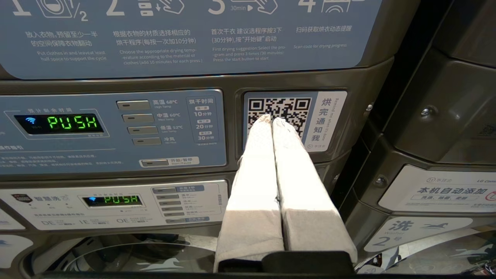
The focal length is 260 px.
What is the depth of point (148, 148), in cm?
26.4
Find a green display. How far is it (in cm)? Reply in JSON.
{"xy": [71, 123], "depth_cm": 23.3}
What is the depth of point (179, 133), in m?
0.254
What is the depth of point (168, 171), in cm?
29.4
